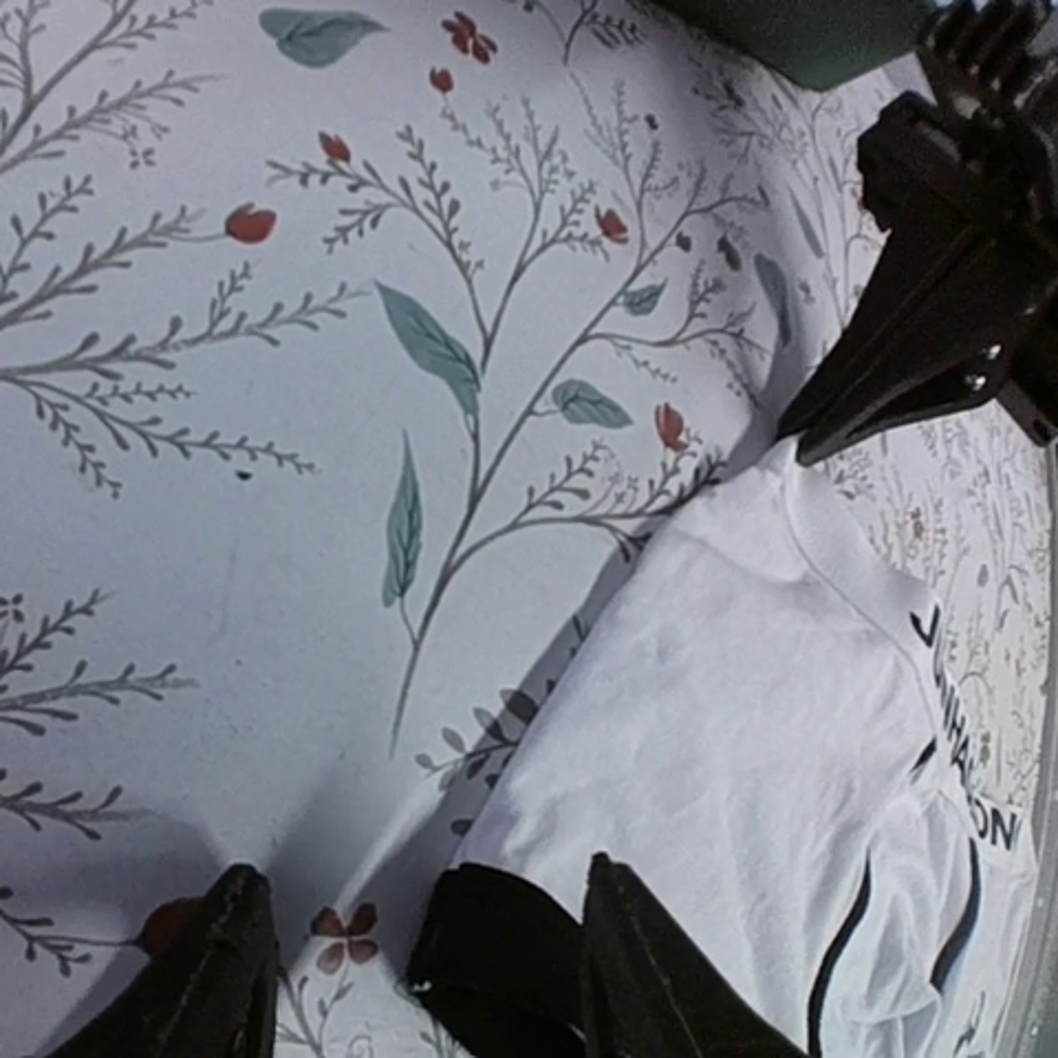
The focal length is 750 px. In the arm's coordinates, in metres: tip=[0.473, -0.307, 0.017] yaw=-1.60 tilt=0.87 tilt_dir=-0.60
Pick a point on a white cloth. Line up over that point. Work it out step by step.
White cloth: at (754, 737)
Going straight down, the gripper lands at: (373, 875)
Error right in the image: about 0.094 m
Error up in the image: about 0.018 m
Image right, in the arm's axes = (cos(yaw), sin(yaw)) = (cos(-1.60), sin(-1.60)) = (-0.029, -1.000)
Image up, in the arm's axes = (-sin(yaw), cos(yaw)) = (1.000, -0.029)
Move = error right * image right + error up * image up = 0.094 * (-0.029, -1.000) + 0.018 * (1.000, -0.029) = (0.015, -0.095) m
New position = tip + move = (0.473, -0.307) + (0.015, -0.095) = (0.488, -0.402) m
Length of the move = sqrt(0.015^2 + (-0.095)^2) = 0.096 m
Lined up before the move (within 0.02 m)? 0.096 >= 0.02, so no
